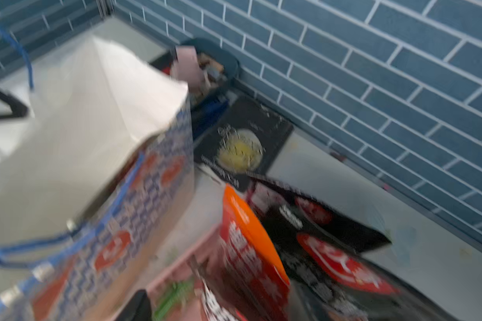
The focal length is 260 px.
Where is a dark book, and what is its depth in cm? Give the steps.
Position in the image: (239, 148)
Endpoints: (216, 124), (272, 162)
Size in the image = sqrt((272 - 216)^2 + (162 - 124)^2) = 68 px
Real size: about 15.0 cm
Depth = focal length * real size / size in the image = 260 * 15.0 / 68 = 57.4 cm
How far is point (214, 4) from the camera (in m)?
0.62
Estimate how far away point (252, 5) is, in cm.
56.3
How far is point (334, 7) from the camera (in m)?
0.46
